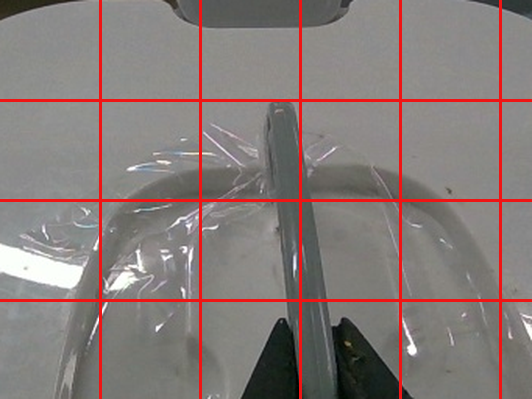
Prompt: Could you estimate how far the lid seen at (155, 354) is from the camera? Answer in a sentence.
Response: The lid seen at (155, 354) sits 13.0cm from the camera.

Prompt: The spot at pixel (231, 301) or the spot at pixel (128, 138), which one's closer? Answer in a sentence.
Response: For the spot at pixel (128, 138) versus the spot at pixel (231, 301), closer to the camera is the spot at pixel (231, 301).

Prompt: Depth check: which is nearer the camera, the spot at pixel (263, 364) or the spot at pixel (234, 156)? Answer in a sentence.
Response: Of the two, the spot at pixel (263, 364) and the spot at pixel (234, 156), the one nearest the camera is the spot at pixel (263, 364).

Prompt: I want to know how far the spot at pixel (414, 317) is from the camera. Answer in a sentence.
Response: The z-distance from the camera to the spot at pixel (414, 317) is 13.7cm.

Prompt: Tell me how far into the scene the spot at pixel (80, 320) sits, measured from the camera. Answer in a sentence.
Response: The camera sees the spot at pixel (80, 320) at a depth of 13.4cm.

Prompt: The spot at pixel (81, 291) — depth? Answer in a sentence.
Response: Seen from the camera, the spot at pixel (81, 291) lies at a depth of 13.9cm.

